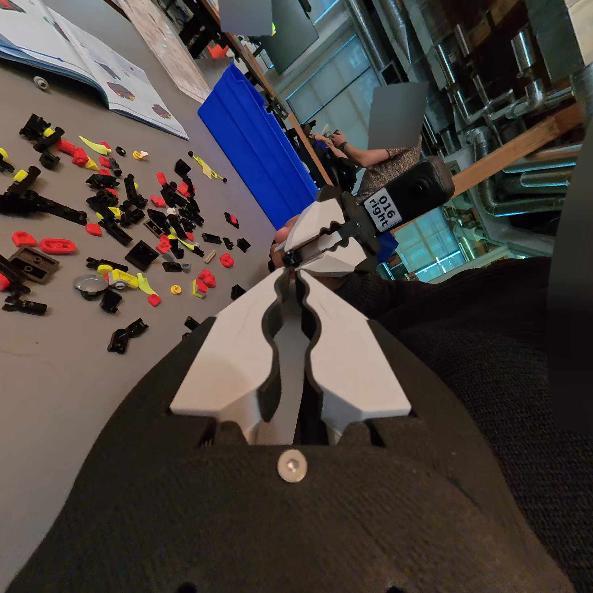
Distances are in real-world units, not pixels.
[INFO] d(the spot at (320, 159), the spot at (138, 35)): 58 inches
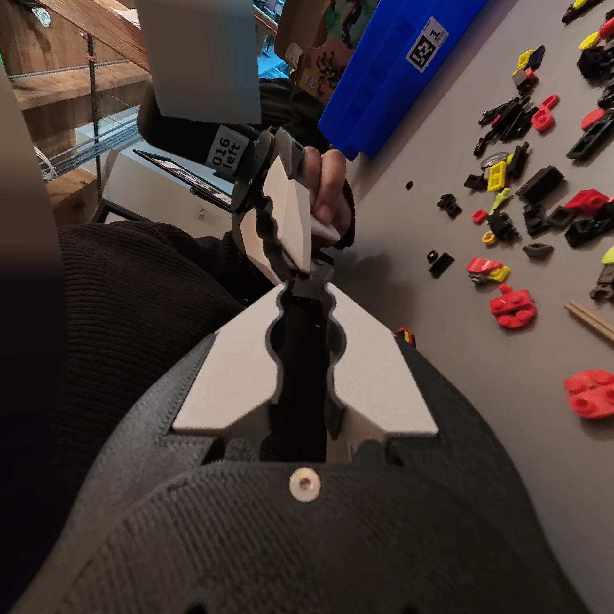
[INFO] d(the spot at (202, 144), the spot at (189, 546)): 10 inches
